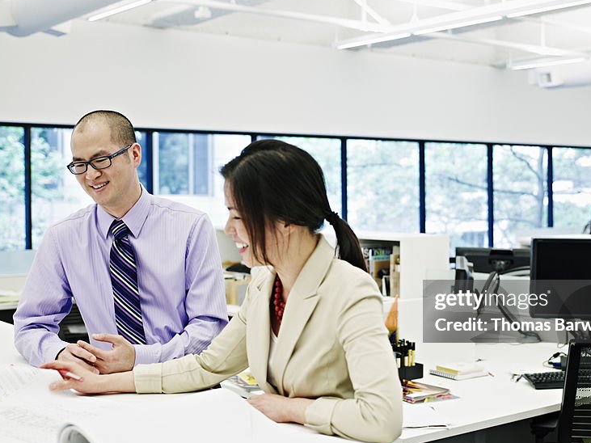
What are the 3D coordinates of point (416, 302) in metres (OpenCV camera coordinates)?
(0.53, 0.35, 3.51)

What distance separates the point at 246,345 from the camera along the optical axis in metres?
1.74

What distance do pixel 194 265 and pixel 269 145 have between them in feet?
2.49

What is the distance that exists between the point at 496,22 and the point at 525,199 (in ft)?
15.7

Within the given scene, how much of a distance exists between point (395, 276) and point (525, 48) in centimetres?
427

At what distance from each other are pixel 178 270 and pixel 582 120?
9.94 meters

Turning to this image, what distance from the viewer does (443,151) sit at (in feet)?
32.6

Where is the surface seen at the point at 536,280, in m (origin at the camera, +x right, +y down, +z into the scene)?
(1.10, 0.27, 3.64)

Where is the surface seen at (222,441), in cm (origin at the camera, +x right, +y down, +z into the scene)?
(-11, 34, 125)

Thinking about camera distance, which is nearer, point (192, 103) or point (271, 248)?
point (271, 248)

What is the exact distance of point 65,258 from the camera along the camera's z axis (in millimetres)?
2229

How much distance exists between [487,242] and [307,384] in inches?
360

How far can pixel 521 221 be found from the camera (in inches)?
422

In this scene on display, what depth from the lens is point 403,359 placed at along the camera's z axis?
3.04 meters

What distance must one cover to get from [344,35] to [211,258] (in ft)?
23.6

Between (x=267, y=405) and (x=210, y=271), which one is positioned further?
(x=210, y=271)

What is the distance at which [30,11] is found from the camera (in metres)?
5.69

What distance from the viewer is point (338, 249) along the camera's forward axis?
5.44 ft

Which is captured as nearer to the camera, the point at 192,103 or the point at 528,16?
the point at 528,16

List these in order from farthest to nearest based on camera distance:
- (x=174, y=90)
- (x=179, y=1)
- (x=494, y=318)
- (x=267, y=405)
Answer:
(x=174, y=90) > (x=179, y=1) > (x=494, y=318) > (x=267, y=405)

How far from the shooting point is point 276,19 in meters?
8.39

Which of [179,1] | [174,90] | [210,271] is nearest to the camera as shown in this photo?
[210,271]

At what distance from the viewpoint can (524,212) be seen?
10.8m
